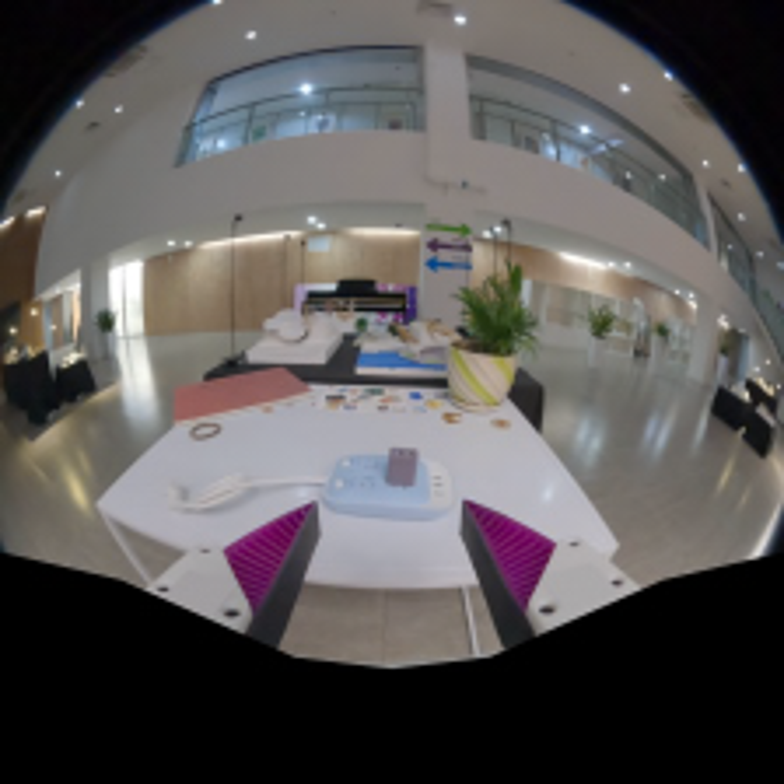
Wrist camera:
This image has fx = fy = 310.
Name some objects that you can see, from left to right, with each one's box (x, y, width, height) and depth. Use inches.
1. red folder: [175, 368, 137, 56], 26.9 in
2. light blue power strip: [322, 455, 130, 67], 15.9 in
3. potted green plant: [448, 262, 91, 148], 26.0 in
4. potted green plant: [588, 304, 28, 64], 161.8 in

